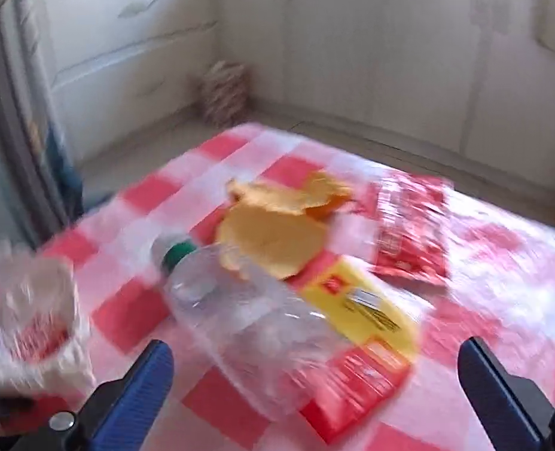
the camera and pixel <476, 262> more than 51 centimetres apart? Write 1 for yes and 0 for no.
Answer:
0
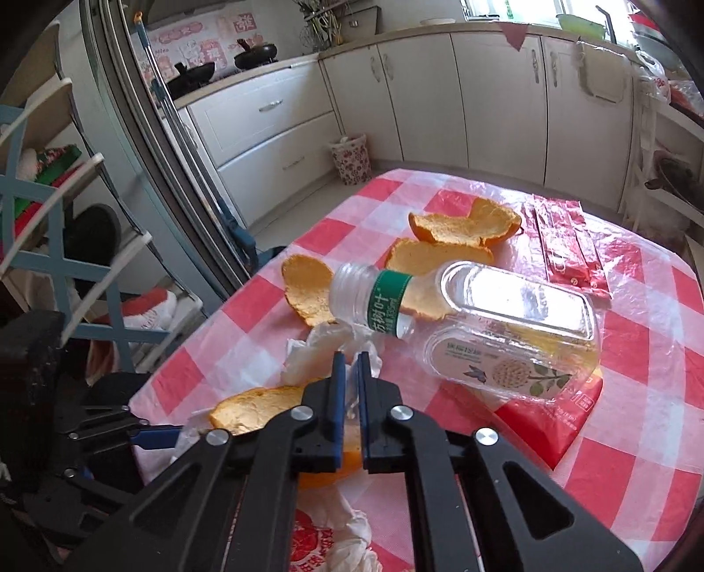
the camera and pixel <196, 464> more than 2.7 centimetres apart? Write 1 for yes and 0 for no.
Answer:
1
